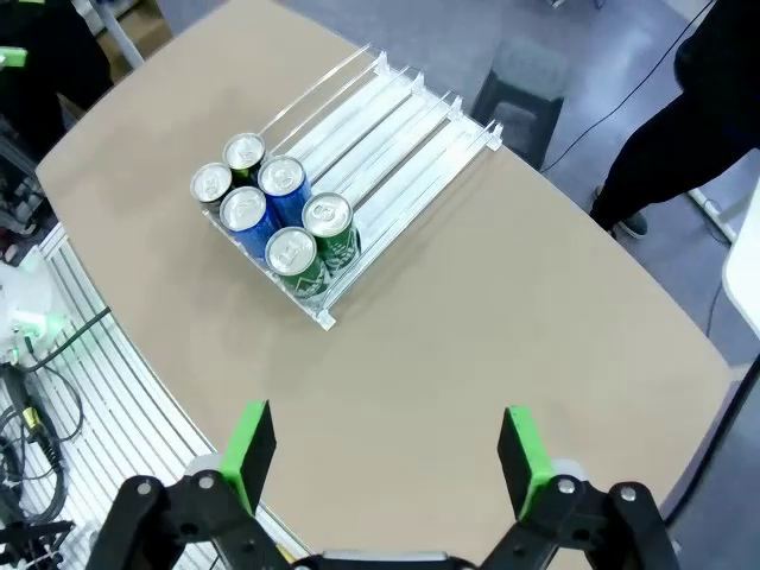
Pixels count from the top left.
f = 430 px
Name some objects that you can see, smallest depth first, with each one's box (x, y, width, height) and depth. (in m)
1. green soda can: [265, 227, 63, 72], 0.424 m
2. green soda can: [303, 192, 56, 81], 0.434 m
3. blue soda can: [220, 186, 59, 75], 0.437 m
4. blue soda can: [258, 156, 53, 71], 0.446 m
5. green soda can: [223, 133, 42, 53], 0.476 m

